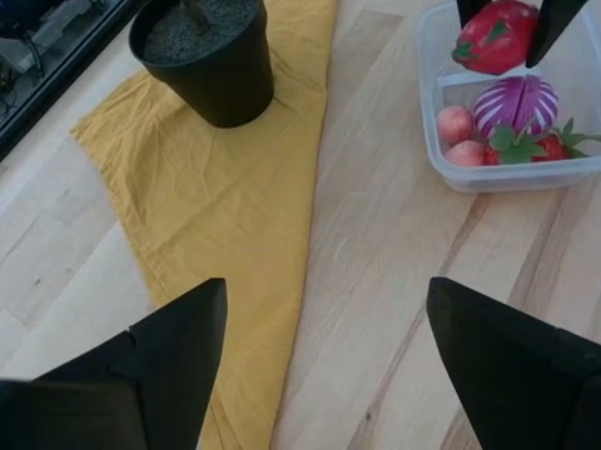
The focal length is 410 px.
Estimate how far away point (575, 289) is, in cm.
25.9
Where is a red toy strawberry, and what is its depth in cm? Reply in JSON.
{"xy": [495, 38], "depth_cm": 26.6}
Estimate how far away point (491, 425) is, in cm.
7.9
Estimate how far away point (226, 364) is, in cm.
28.2
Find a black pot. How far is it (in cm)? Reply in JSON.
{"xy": [222, 81], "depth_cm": 33.4}
